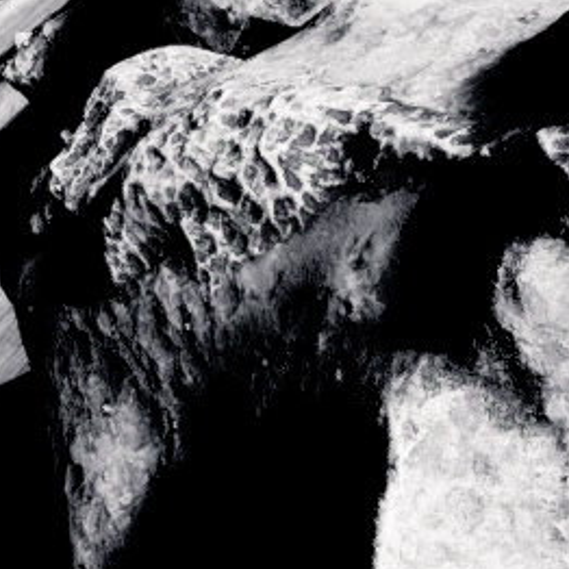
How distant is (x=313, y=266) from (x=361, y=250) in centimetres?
29

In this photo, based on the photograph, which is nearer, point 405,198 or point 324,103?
point 405,198

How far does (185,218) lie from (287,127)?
0.76 m

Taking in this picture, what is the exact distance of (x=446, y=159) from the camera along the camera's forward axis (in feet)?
9.07

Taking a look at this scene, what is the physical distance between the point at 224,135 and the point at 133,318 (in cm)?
125

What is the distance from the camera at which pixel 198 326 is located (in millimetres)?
3765

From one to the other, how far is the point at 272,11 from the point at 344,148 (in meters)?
11.3

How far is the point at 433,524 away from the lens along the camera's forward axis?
239cm

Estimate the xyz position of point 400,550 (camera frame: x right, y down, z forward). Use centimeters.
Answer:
(41, 88, 242)

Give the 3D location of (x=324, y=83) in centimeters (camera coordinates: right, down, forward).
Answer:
(24, -115, 382)

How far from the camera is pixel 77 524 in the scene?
4.57m

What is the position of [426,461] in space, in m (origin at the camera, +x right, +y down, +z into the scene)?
(0.50, 0.59, 2.40)

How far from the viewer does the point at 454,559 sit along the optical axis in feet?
7.88

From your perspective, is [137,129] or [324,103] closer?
[324,103]

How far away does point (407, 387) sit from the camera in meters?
2.53

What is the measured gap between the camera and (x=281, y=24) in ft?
44.7

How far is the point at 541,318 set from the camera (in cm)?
221

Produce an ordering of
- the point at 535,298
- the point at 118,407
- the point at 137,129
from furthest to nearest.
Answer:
the point at 137,129 → the point at 118,407 → the point at 535,298

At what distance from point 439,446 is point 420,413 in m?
0.13

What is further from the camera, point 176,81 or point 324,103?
point 176,81

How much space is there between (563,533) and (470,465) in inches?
14.7

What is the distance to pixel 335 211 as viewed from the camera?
323 cm

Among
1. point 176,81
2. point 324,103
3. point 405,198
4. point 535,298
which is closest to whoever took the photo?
point 535,298
